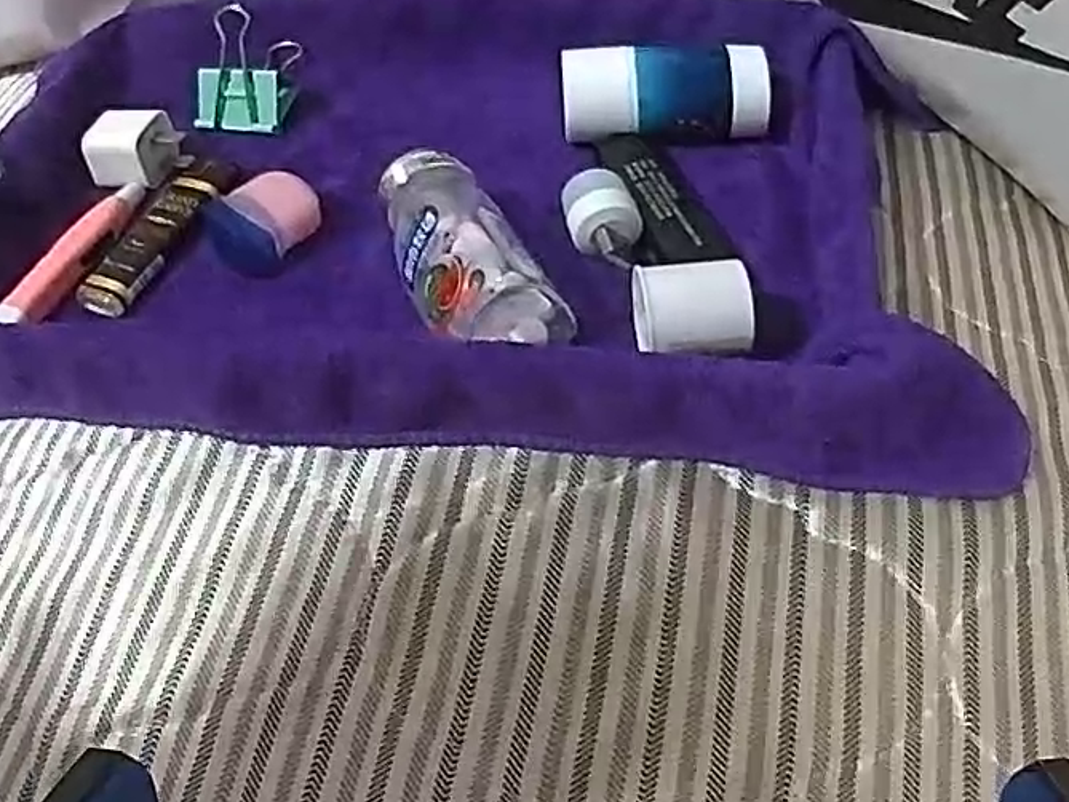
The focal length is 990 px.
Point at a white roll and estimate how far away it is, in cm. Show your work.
Pixel: (679, 304)
Opposite edges: (631, 306), (753, 306)
Span in pixels = 753 − 631 = 122 px
Physical span ≈ 3.5 cm
Depth = focal length × physical span ÷ span in pixels = 990 × 3.5 ÷ 122 = 28.4 cm
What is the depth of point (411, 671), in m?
0.247
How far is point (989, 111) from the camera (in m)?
0.321
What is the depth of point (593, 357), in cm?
25.5
